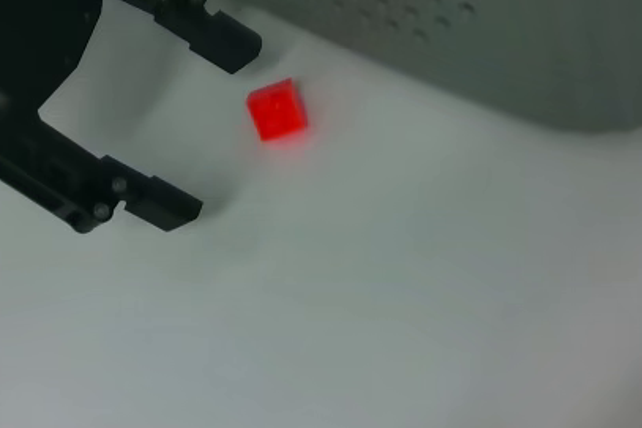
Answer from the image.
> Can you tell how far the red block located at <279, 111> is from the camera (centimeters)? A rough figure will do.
32 cm.
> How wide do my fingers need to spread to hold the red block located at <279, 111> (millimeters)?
16 mm wide.
